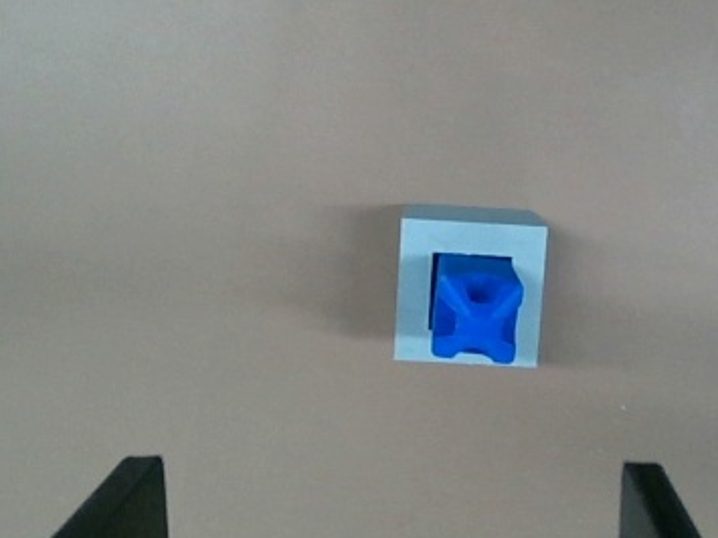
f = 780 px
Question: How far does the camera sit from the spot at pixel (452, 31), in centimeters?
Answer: Estimated at 53.1 cm.

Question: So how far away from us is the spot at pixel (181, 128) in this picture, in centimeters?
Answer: Close to 56.1 cm.

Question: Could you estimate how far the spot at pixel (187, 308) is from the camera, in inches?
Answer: The spot at pixel (187, 308) sits about 23.0 in away.

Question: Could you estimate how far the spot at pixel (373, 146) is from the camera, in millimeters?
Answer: Around 551 mm.

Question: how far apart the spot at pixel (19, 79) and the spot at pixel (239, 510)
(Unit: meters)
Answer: Roughly 0.348 m.

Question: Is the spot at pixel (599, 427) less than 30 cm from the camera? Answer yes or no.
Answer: no

